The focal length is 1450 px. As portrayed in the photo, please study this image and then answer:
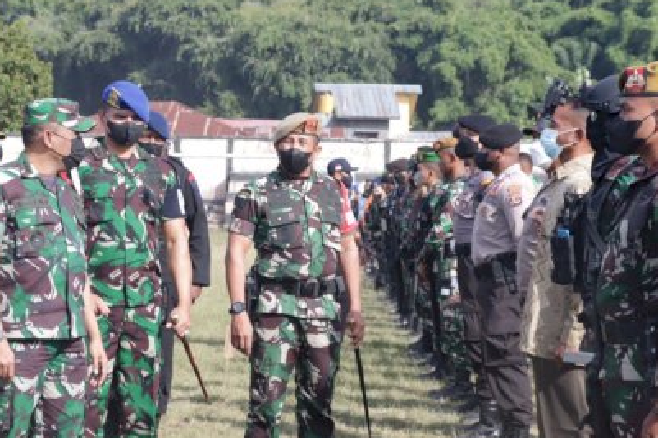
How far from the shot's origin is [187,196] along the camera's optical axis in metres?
9.43

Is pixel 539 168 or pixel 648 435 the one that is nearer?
pixel 648 435

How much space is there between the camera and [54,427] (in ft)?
21.8

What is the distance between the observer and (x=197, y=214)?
9.59 metres

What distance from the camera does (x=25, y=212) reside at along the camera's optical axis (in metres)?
6.55

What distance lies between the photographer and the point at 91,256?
7.51 m

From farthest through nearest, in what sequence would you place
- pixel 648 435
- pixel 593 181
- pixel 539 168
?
pixel 539 168 → pixel 593 181 → pixel 648 435

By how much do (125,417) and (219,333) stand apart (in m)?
10.1

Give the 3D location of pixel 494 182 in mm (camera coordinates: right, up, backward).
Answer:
(1102, 241, -9680)

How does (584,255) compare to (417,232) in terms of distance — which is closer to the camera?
(584,255)

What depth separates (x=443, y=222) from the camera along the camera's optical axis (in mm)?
12585

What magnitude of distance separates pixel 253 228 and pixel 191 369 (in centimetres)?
630

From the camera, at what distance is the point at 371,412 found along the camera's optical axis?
11776 mm

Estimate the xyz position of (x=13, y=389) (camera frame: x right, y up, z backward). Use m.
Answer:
(-1.40, -0.76, -6.44)

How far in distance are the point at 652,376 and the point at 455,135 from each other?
765cm

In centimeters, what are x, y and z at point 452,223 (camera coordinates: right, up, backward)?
(101, -4, -1200)

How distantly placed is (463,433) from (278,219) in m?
3.55

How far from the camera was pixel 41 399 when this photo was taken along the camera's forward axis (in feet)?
21.7

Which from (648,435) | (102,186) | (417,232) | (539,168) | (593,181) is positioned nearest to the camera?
(648,435)

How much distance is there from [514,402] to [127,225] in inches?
132

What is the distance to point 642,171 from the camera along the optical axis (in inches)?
214

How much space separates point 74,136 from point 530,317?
7.76ft
